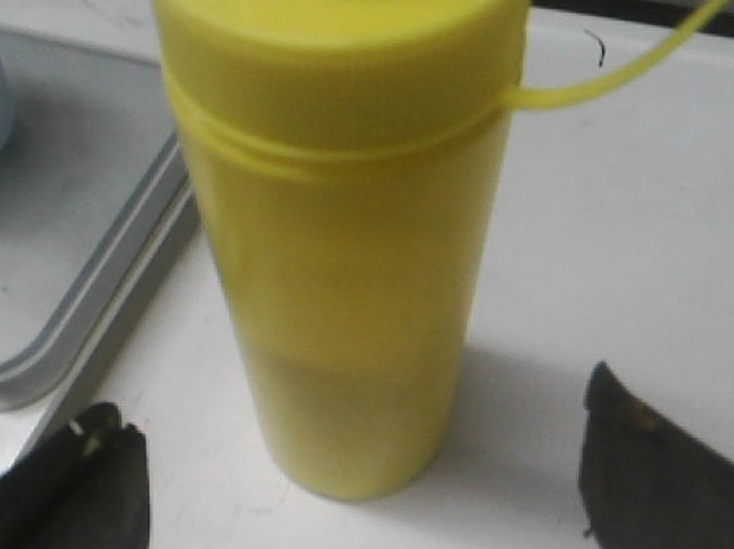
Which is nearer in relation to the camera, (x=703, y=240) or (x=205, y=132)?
(x=205, y=132)

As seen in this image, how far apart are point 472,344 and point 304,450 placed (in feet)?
0.266

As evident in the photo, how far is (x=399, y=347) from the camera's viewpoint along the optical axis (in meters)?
0.156

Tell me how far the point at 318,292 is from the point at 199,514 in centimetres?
11.7

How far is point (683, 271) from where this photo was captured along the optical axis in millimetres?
274

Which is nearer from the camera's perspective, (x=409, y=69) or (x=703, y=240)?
(x=409, y=69)

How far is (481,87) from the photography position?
0.357 feet

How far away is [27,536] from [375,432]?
0.376ft

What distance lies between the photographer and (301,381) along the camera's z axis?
0.548 feet

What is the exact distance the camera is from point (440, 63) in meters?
0.100

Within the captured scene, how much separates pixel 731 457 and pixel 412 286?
15.0 centimetres

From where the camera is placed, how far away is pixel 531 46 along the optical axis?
35.2 centimetres

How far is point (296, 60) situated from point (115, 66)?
0.715ft

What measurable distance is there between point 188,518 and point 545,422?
116 millimetres

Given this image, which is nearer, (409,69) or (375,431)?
(409,69)

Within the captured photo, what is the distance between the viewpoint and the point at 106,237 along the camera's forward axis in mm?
238

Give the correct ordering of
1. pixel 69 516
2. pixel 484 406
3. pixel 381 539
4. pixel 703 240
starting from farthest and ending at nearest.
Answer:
pixel 703 240
pixel 484 406
pixel 381 539
pixel 69 516

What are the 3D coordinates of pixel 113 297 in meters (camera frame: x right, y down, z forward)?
(-0.085, 0.008, 0.241)

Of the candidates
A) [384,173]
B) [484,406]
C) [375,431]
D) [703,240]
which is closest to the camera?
[384,173]

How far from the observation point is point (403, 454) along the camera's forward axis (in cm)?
20.5

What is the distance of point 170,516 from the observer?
0.220 m

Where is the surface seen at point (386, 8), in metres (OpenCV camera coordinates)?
(0.003, -0.036, 0.097)

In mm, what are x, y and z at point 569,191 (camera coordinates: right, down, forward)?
(83, -34, 298)
